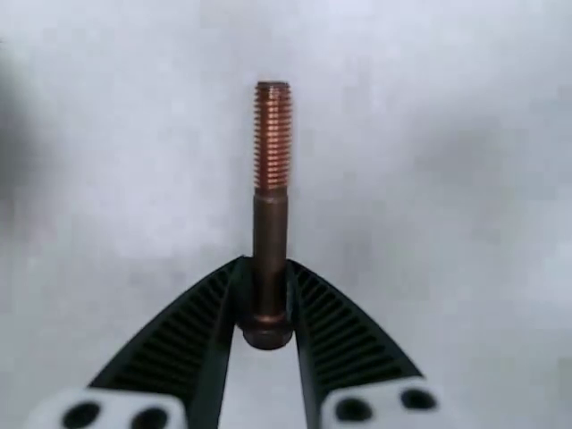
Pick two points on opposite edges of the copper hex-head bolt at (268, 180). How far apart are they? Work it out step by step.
Physical size ≈ 8.2 cm
Opposite edges: (268, 81), (268, 349)
Size in pixels = 349 − 81 = 268 px
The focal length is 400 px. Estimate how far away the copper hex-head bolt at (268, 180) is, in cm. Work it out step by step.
Depth = focal length × physical size ÷ size in pixels = 400 × 8.2 ÷ 268 = 12.2 cm
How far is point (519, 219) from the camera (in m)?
0.144
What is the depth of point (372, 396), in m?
0.075
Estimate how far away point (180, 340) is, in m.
0.095
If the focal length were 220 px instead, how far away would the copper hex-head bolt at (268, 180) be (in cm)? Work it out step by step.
Depth = focal length × physical size ÷ size in pixels = 220 × 8.2 ÷ 268 = 6.7 cm
